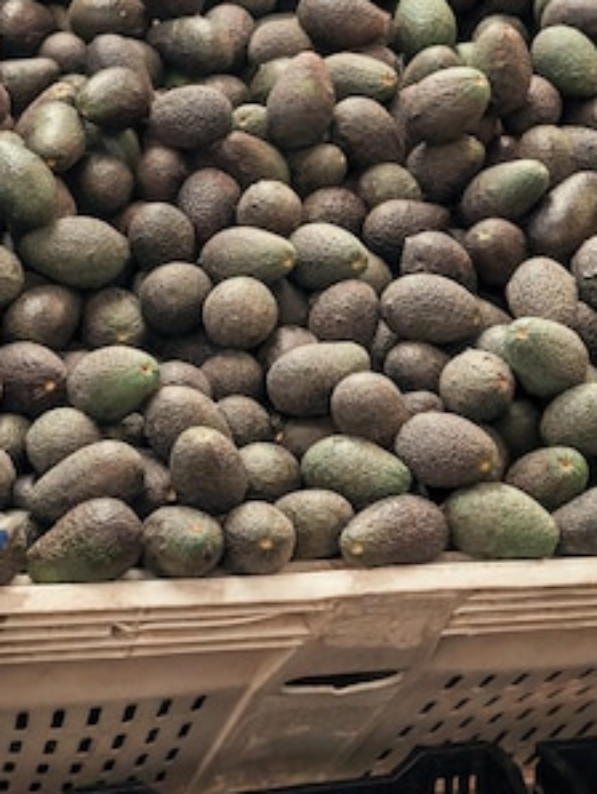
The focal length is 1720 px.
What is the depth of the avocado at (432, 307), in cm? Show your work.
Endpoints: (381, 310), (481, 310)
True span ≈ 14.1 cm
Span in the image = 481 − 381 = 100 px
Distance from the camera = focal length × true span / span in the image = 1720 × 14.1 / 100 = 242.5 cm
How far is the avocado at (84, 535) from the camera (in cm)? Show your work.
Endpoints: (30, 548), (142, 547)
True span ≈ 14.1 cm
Span in the image = √((142 − 30)² + (548 − 547)²) = 112 px
Distance from the camera = focal length × true span / span in the image = 1720 × 14.1 / 112 = 216.5 cm
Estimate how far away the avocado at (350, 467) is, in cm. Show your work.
Endpoints: (310, 446), (410, 491)
True span ≈ 14.6 cm
Span in the image = √((410 − 310)² + (491 − 446)²) = 110 px
Distance from the camera = focal length × true span / span in the image = 1720 × 14.6 / 110 = 228.3 cm
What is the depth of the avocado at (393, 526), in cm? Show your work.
Endpoints: (339, 537), (448, 529)
True span ≈ 14.1 cm
Span in the image = √((448 − 339)² + (537 − 529)²) = 109 px
Distance from the camera = focal length × true span / span in the image = 1720 × 14.1 / 109 = 222.5 cm
